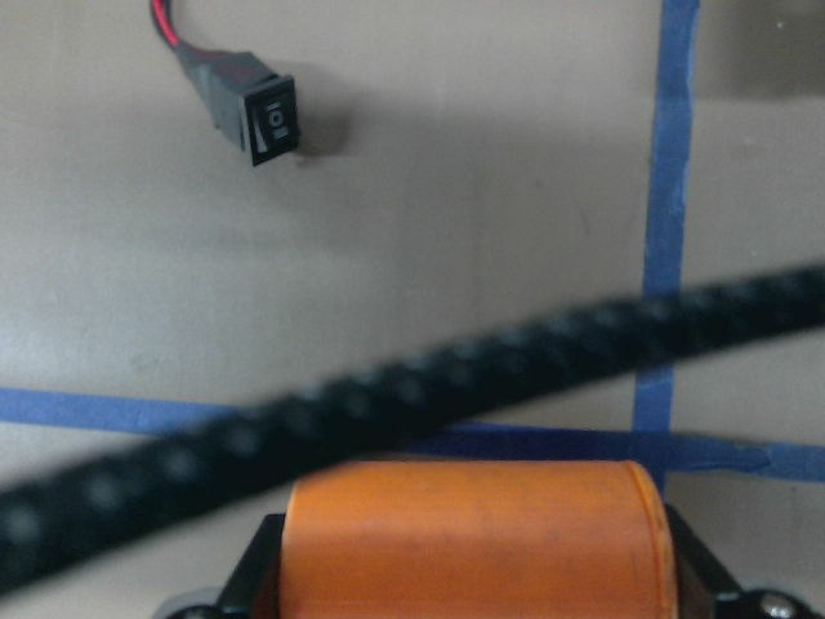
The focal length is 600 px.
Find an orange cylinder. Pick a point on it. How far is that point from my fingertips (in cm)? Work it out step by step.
Where the fingertips would meet: at (462, 526), depth ≈ 16.0 cm
Orange cylinder: at (391, 540), depth ≈ 11.3 cm
Forward = object depth − fingertip depth = 11.3 − 16.0 = -4.7 cm
Right of the fingertips ≈ -1.7 cm
Down from the fingertips ≈ -1.4 cm
Distance = √(forward² + right² + down²) = √((-4.7)² + (-1.7)² + (-1.4)²) = 5.2 cm
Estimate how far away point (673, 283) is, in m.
0.16
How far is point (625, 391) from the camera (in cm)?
16.5
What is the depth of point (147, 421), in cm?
17.3
